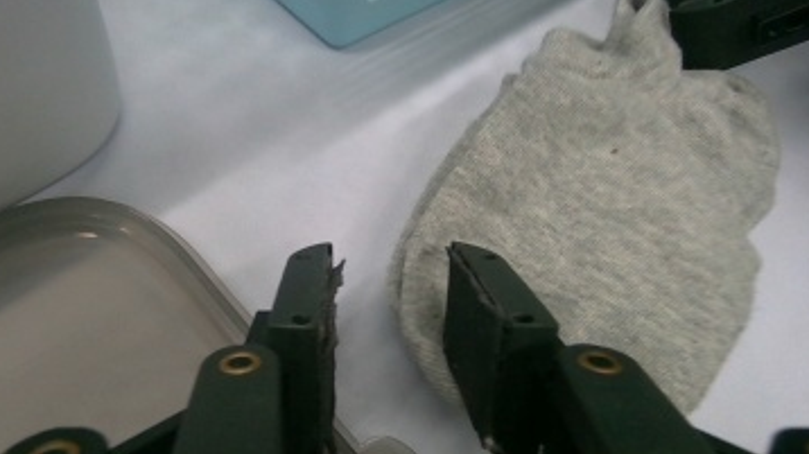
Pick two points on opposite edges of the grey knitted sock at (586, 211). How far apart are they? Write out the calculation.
Physical size ≈ 6.8 cm
Endpoints: (463, 139), (750, 307)
Apparent size = √((750 − 463)² + (307 − 139)²) = 333 px
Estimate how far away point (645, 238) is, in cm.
10.6
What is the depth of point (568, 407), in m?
0.06
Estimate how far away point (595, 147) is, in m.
0.12
